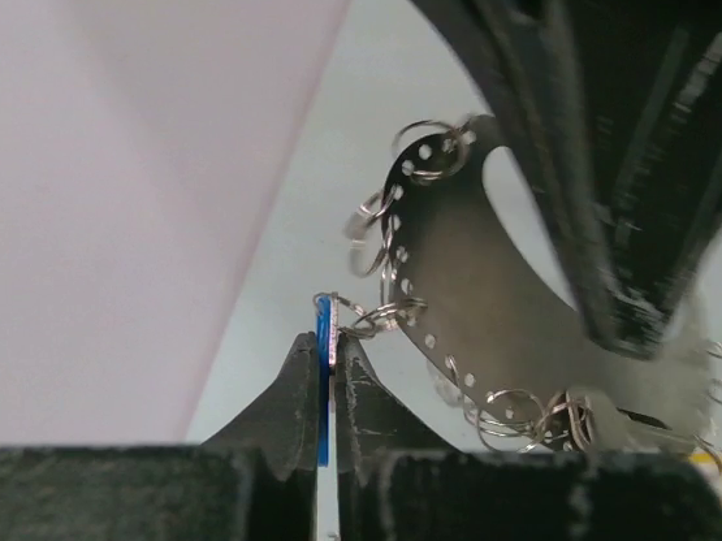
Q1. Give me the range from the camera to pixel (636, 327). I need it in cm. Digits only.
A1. 12.9

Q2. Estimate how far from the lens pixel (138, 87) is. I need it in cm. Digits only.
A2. 59.8

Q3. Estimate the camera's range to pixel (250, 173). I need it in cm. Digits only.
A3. 70.3

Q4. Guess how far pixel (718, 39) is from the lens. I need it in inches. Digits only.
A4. 4.5

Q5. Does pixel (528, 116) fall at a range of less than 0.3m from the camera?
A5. yes

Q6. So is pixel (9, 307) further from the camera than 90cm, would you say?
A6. no

